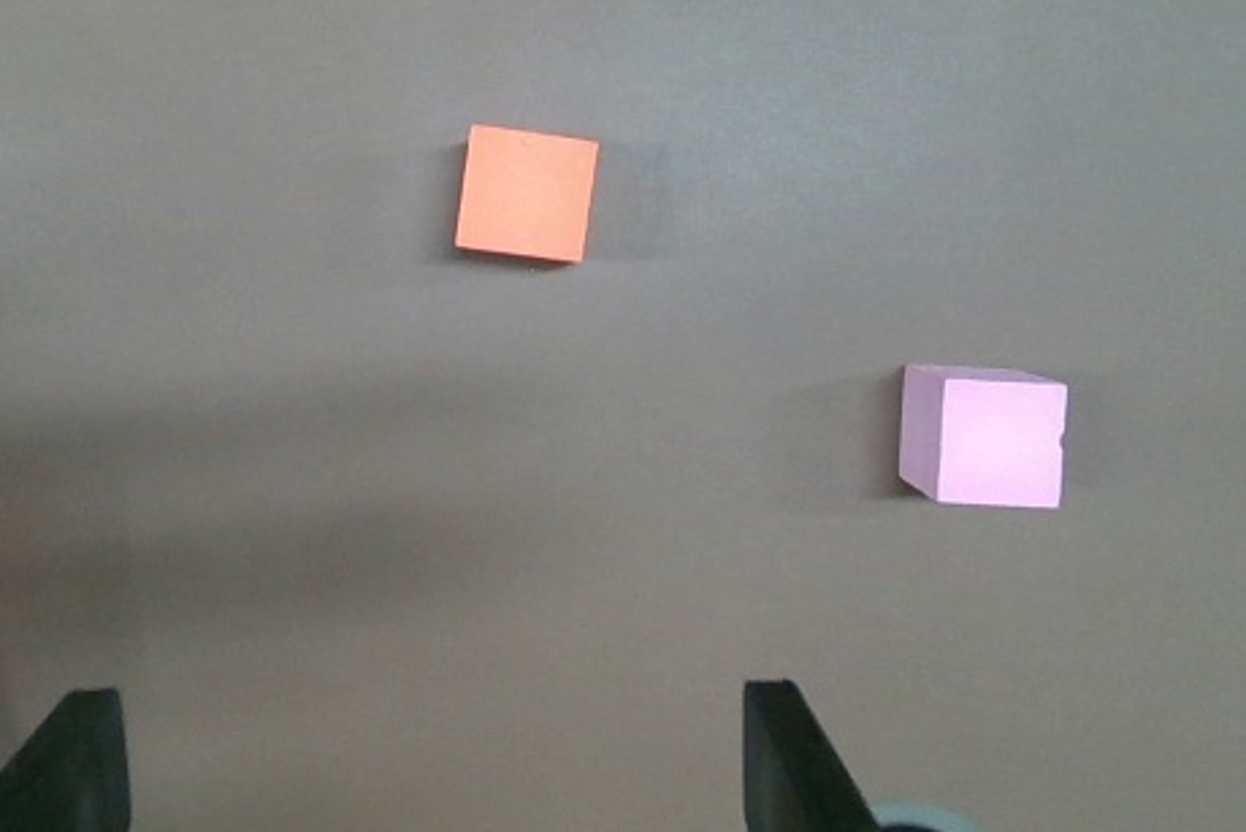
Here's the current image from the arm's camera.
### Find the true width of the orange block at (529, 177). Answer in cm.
6.0

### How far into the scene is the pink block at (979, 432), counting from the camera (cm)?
50.6

